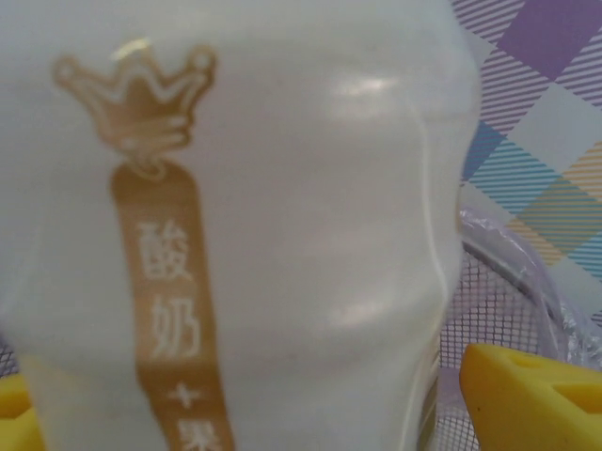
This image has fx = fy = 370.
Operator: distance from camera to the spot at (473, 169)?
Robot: 0.573 m
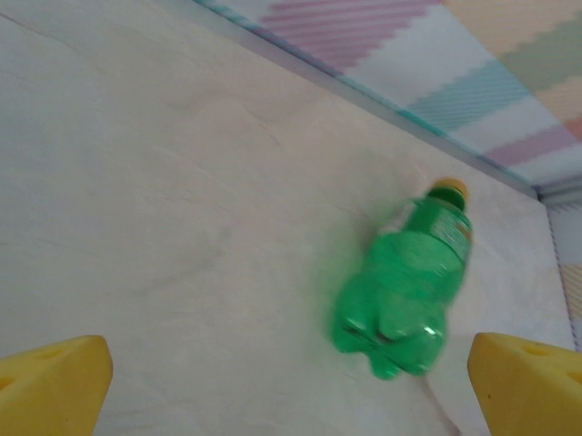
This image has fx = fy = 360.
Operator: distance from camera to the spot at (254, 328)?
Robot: 0.181 m
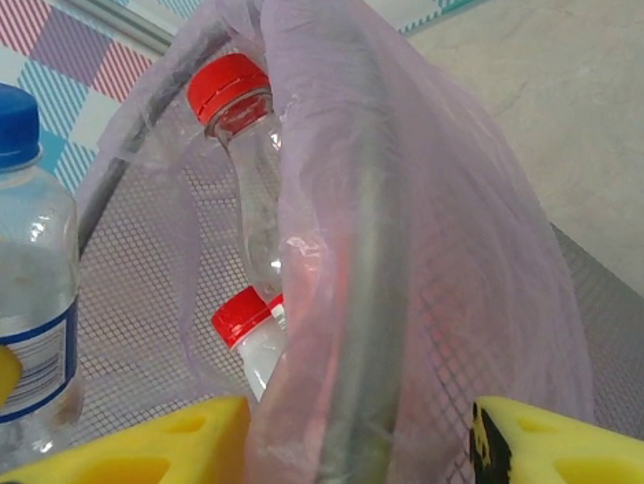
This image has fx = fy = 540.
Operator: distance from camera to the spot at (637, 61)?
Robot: 0.370 m
